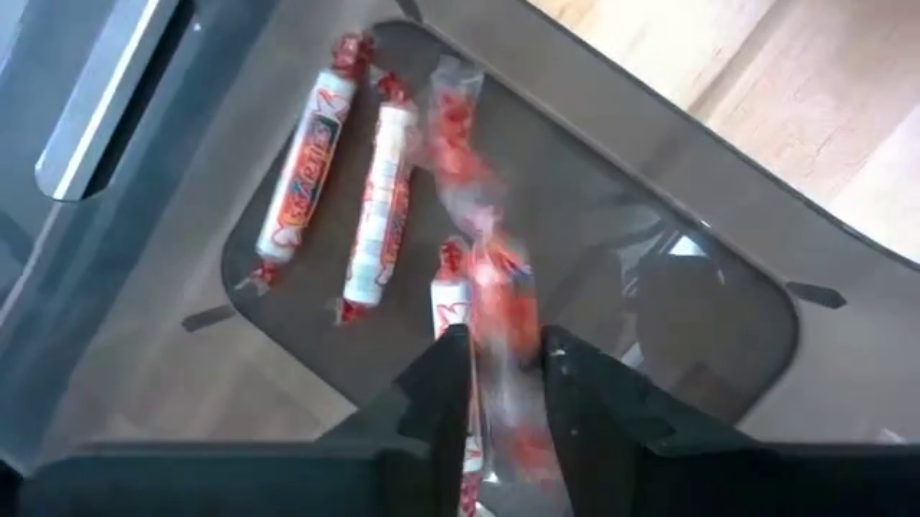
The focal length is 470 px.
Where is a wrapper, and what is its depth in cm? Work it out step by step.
Location: (384, 207)
Edges: (362, 313), (404, 88)
Size in the image = √((404 − 362)² + (313 − 88)²) = 229 px
Actual size ≈ 7.4 cm
Distance from the camera = focal length × actual size / size in the image = 470 × 7.4 / 229 = 15.2 cm
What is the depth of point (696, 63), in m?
0.138
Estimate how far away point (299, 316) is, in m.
0.166
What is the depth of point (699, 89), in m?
0.138
